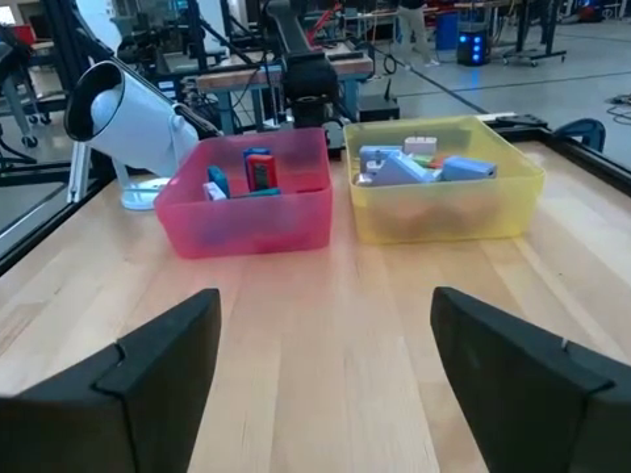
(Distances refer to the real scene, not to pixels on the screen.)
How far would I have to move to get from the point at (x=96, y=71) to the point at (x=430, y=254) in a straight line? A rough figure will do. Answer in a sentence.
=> Measured in 3D, the distance from the point at (x=96, y=71) to the point at (x=430, y=254) is 47 cm.
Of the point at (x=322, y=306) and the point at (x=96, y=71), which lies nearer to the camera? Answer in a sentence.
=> Of the point at (x=322, y=306) and the point at (x=96, y=71), the shallower in depth is the point at (x=322, y=306).
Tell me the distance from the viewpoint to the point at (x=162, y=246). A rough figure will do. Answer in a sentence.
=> The distance between the lens and the point at (x=162, y=246) is 48 cm.
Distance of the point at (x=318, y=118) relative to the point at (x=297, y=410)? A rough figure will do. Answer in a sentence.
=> The straight-line distance between the point at (x=297, y=410) and the point at (x=318, y=118) is 52 cm.
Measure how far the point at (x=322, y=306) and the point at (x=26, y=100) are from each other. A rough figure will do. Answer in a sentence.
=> The Euclidean distance from the point at (x=322, y=306) to the point at (x=26, y=100) measures 618 cm.
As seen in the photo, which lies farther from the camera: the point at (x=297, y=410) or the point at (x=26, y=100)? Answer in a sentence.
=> Of the pair the point at (x=297, y=410) and the point at (x=26, y=100), the one farther out is the point at (x=26, y=100).
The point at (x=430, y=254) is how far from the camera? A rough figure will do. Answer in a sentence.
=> The z-distance from the camera to the point at (x=430, y=254) is 43 cm.
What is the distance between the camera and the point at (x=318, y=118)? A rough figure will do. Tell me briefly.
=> The depth at the point at (x=318, y=118) is 69 cm.
